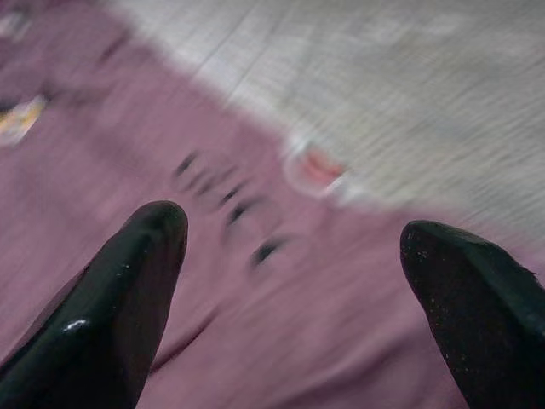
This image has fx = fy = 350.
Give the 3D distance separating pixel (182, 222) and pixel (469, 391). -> 8.1 cm
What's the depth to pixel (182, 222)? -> 10.1 cm
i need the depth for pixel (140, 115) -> 42.4 cm
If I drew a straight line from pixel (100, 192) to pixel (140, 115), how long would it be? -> 13.6 cm
